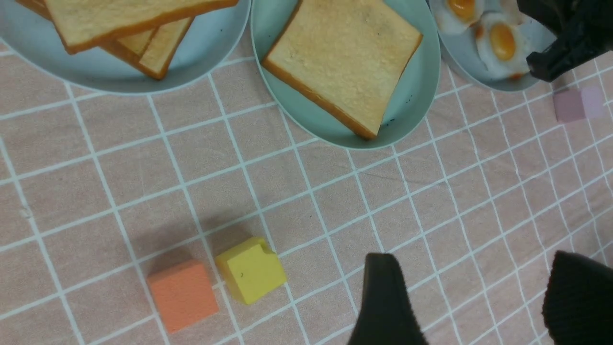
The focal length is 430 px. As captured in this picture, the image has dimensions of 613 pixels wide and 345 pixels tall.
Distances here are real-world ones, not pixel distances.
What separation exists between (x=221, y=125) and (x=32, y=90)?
0.414ft

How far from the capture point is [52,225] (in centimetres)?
28.5

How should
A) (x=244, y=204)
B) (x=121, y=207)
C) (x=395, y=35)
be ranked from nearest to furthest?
(x=121, y=207) → (x=244, y=204) → (x=395, y=35)

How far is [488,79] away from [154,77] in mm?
342

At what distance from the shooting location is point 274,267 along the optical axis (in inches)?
12.23

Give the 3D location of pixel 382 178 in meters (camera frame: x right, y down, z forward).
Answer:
(0.068, 0.001, 0.399)

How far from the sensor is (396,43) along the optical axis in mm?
393

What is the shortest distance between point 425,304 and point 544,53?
0.241 meters

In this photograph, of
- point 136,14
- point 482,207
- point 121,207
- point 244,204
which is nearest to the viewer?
point 136,14

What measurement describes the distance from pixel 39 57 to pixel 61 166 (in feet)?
0.236

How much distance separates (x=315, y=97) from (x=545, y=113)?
0.995ft

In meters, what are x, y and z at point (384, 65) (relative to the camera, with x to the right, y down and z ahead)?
(0.068, -0.100, 0.385)

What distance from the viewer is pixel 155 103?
12.59 inches

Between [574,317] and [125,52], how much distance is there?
29.1 centimetres

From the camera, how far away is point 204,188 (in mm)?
329

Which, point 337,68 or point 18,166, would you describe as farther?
point 337,68

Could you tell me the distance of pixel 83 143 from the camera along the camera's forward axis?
0.297 meters

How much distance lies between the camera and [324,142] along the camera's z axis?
1.238 ft

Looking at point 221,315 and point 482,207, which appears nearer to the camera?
point 221,315

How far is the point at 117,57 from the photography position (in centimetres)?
30.3

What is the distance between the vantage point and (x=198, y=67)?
0.323 m

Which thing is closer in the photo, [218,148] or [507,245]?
[218,148]

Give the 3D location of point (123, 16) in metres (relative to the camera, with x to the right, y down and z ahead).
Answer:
(-0.113, -0.098, 0.265)
